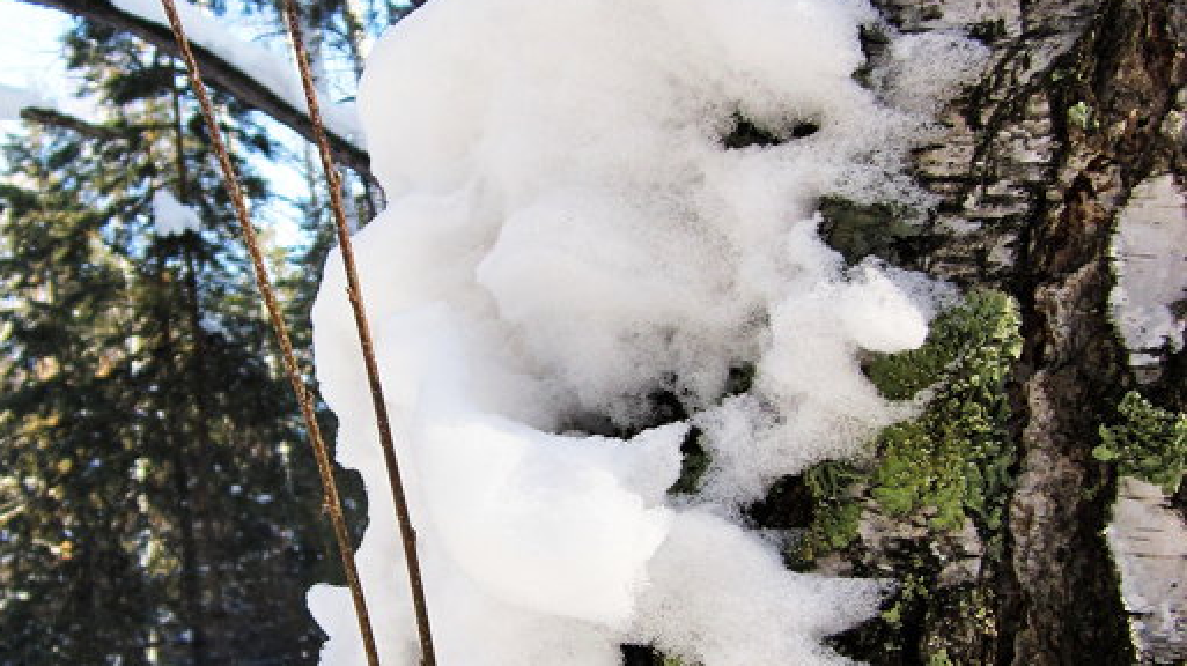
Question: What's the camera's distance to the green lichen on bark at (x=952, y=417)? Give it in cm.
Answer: 50.3 cm

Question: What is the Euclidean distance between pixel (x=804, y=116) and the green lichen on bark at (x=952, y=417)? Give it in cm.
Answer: 10.4 cm

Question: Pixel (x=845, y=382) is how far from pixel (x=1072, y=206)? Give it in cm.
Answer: 8.3 cm

